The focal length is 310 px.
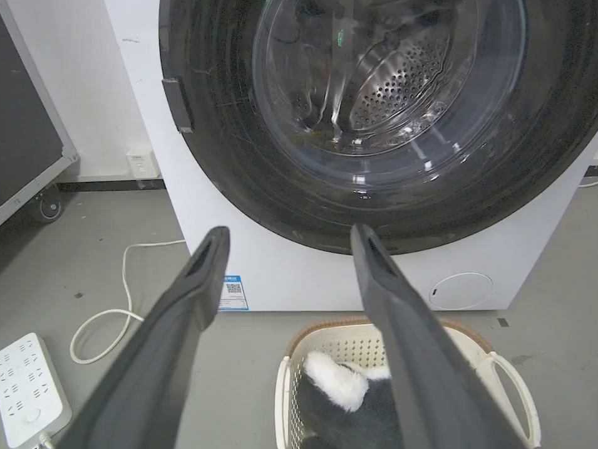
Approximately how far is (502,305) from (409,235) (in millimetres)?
332

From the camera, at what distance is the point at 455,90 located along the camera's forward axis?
0.385 meters

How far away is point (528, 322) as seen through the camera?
2.008 feet

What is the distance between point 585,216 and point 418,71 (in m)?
0.829

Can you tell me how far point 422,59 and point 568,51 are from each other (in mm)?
146

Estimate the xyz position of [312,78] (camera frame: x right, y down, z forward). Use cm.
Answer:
(1.6, -18.4, 38.1)

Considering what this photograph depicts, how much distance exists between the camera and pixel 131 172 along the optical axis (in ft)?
3.553

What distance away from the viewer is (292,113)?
0.401 m

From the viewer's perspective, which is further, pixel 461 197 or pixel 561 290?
pixel 561 290

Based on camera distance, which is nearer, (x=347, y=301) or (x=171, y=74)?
(x=171, y=74)

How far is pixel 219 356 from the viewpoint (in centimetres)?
59.6

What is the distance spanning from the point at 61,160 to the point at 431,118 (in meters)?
1.120

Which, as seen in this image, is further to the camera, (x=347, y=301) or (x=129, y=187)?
(x=129, y=187)

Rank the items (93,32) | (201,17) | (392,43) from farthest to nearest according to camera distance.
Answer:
(93,32)
(392,43)
(201,17)

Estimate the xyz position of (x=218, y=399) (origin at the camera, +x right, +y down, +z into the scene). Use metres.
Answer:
(-0.140, 0.306, 0.535)

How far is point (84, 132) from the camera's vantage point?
3.254 feet

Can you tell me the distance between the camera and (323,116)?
0.412 metres

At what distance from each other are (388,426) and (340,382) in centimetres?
7.6

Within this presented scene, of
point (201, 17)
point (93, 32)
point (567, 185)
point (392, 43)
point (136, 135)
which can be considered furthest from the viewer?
point (136, 135)

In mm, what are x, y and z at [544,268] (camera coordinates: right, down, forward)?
(585, 104, 713)

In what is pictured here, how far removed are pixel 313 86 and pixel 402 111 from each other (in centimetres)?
12.7

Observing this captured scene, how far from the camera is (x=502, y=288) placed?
0.563 metres

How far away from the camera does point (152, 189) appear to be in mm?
1131
